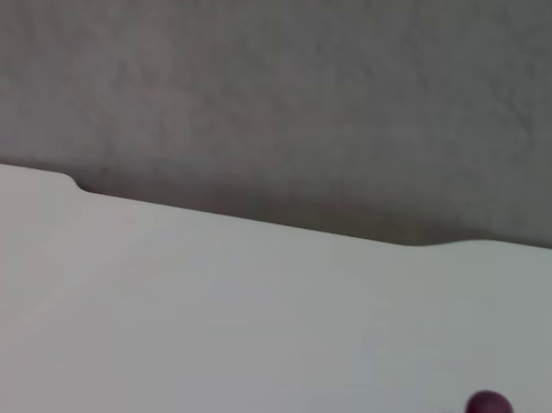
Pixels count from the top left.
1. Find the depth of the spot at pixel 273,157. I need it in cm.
52.4cm
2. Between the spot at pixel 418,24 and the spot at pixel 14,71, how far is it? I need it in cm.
39.0cm
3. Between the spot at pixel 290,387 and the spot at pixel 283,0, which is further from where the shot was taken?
the spot at pixel 283,0
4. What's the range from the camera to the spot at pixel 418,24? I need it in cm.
41.8cm
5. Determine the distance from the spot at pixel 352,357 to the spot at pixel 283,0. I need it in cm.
23.6cm
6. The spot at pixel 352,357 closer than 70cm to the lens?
yes
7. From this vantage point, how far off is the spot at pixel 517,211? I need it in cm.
44.4cm
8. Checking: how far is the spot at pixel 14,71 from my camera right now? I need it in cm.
63.1cm
